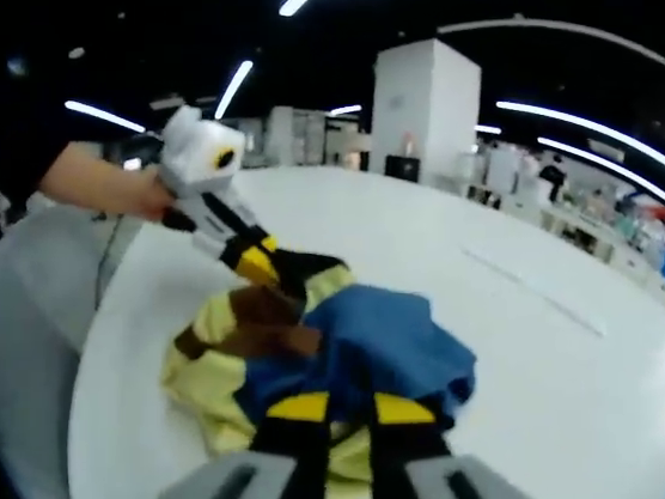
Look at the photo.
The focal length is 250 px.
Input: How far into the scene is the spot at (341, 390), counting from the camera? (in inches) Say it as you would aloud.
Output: Four inches
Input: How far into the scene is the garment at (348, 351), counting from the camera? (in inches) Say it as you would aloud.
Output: Five inches
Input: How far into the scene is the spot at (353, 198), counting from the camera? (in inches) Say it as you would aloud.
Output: Thirty inches
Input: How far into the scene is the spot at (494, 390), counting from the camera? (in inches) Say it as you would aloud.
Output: Six inches
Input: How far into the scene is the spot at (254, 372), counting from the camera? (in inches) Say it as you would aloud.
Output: Four inches
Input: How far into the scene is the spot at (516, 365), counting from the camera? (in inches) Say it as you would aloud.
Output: Seven inches
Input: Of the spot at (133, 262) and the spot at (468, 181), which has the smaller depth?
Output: The spot at (133, 262)
